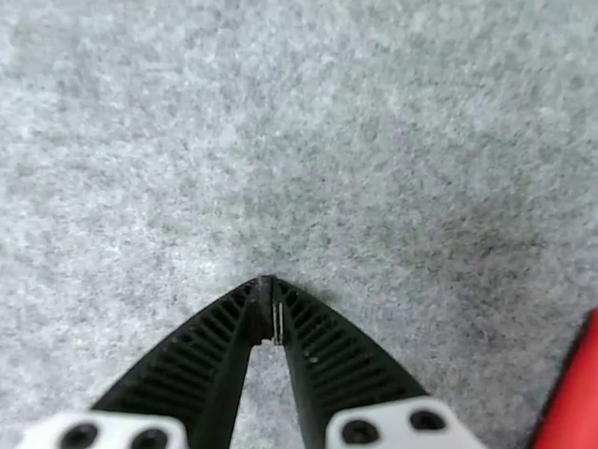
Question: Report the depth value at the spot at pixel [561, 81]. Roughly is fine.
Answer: about 4 in

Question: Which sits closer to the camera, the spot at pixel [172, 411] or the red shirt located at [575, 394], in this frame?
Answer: the spot at pixel [172, 411]

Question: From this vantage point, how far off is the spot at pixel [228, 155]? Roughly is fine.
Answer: about 4 in

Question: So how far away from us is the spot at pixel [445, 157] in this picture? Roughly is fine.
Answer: about 4 in

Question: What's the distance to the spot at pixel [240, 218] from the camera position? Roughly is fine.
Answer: about 4 in

